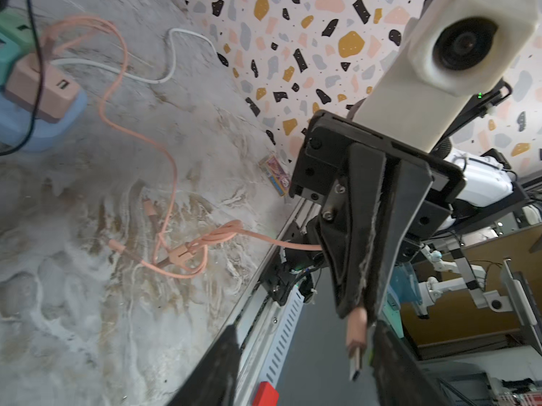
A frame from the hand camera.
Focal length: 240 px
how far in front of the tool tip is the pink adapter near (49,85), along the approach
Use centimetres. A rough figure will do. Write numbers in words.
Answer: eighteen centimetres
I need to know whether the blue power strip near (16,127) is less than 60 centimetres from the hand's fingertips. (yes/no)
Answer: yes
Align with the pink adapter near (49,85): left or right?
Answer: left
vertical offset of the pink adapter near (49,85) from the tool axis in the gripper frame in centimetres? A rough figure will do. Write numbers in words.
Answer: seven centimetres up
How far past the fingertips, in the pointing direction, is the pink lead near (174,178) in centimetres? A rough figure will do. Write numbers in words.
Answer: twenty-nine centimetres
